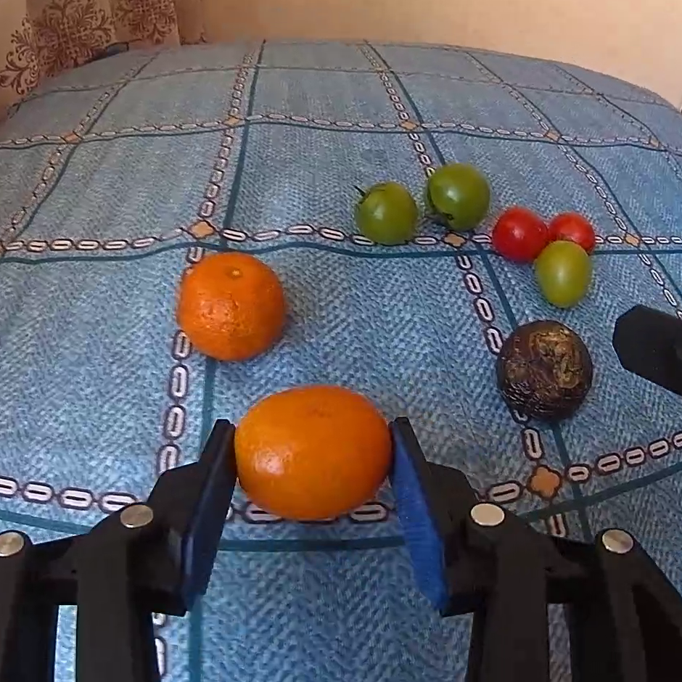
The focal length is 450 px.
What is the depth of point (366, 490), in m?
0.106
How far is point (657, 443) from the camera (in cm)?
13.7
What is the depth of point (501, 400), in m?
0.157
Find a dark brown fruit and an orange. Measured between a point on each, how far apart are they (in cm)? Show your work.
Dark brown fruit: at (543, 363), depth ~ 14.2 cm
Orange: at (314, 448), depth ~ 10.2 cm
Gap in the image plane ~ 8.3 cm
Depth gap = 14.2 - 10.2 = 4.0 cm
Straight-line distance = sqrt(gap in the image plane**2 + depth gap**2) = sqrt(8.3**2 + 4.0**2) = 9.2 cm
